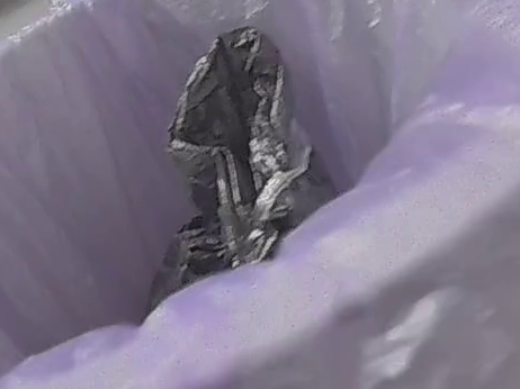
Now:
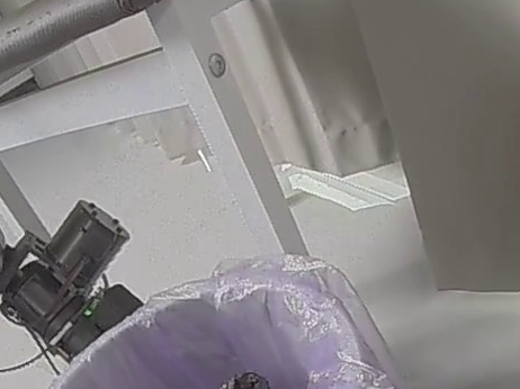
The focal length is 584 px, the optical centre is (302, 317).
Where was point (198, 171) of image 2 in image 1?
out of view
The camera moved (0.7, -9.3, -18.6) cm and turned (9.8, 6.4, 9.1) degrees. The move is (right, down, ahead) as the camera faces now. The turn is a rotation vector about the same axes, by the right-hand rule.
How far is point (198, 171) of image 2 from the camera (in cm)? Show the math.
Match in image 1: out of view, so can't triangulate
Estimated depth ≈ 122.6 cm
